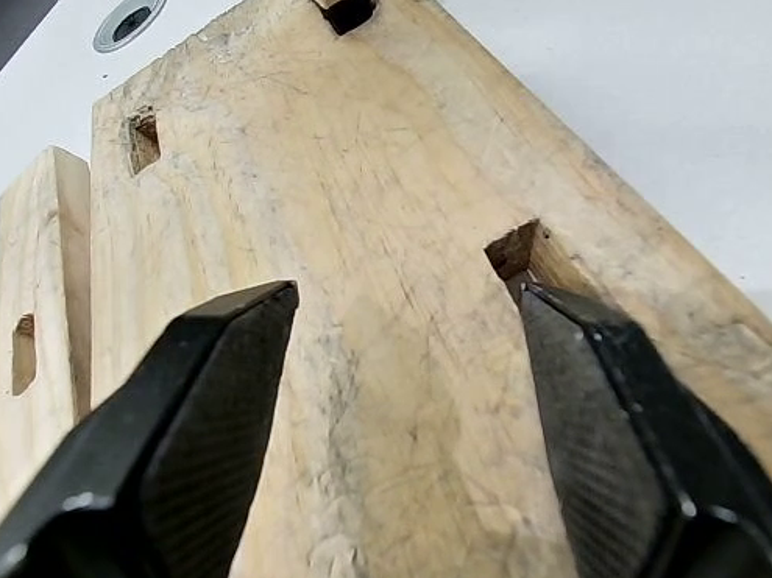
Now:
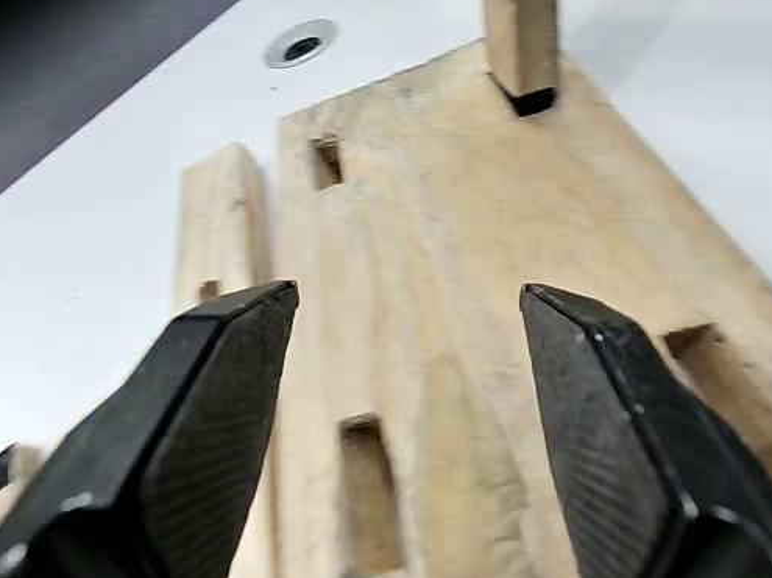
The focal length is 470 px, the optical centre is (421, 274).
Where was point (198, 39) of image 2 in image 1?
[27, 41]
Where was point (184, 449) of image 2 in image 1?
on the gripper
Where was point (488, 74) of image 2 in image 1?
out of view
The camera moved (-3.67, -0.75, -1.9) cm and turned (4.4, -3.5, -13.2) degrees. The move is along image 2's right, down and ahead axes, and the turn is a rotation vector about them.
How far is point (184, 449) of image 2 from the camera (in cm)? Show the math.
Same point in image 1: it moves with the camera, so can't triangulate
Estimated depth ≈ 5.8 cm
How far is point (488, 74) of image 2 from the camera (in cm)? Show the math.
Same point in image 1: out of view, so can't triangulate
Estimated depth ≈ 20.2 cm
